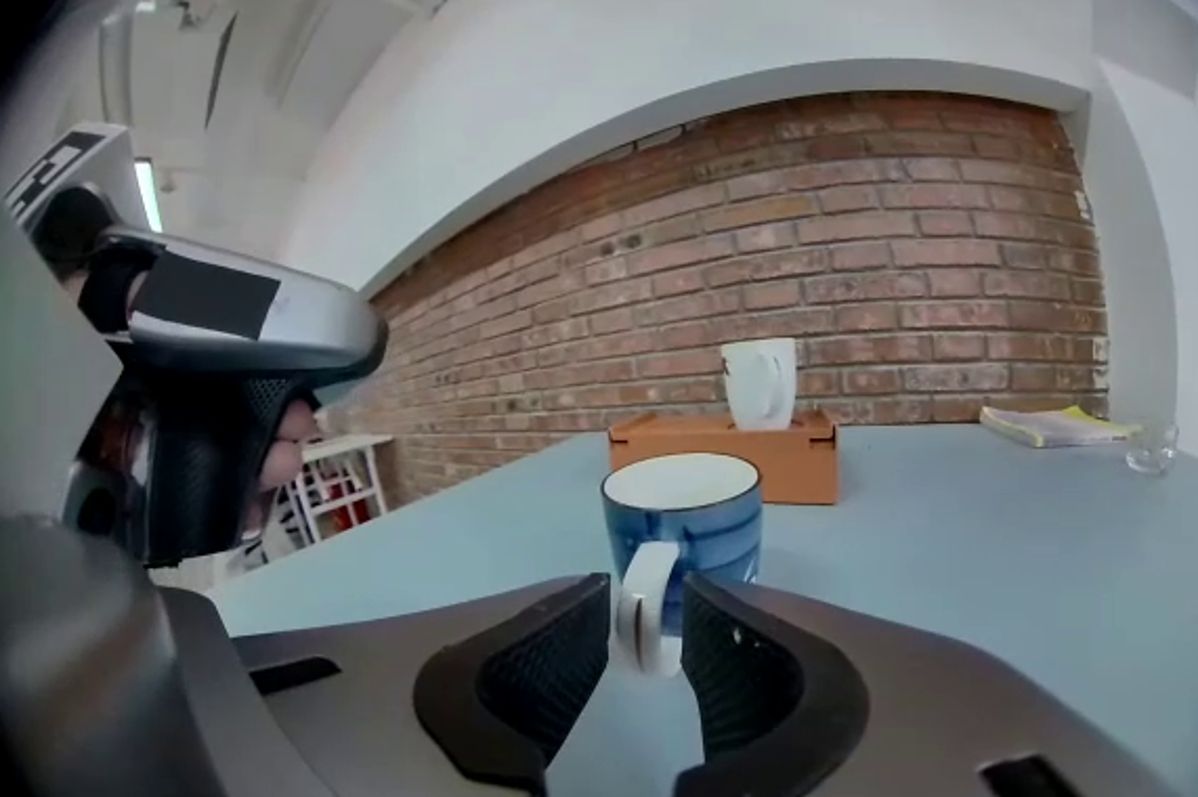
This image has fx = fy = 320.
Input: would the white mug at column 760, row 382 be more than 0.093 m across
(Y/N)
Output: N
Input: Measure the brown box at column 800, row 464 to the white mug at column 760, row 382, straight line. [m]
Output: about 0.084 m
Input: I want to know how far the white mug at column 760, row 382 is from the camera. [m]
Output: about 0.283 m
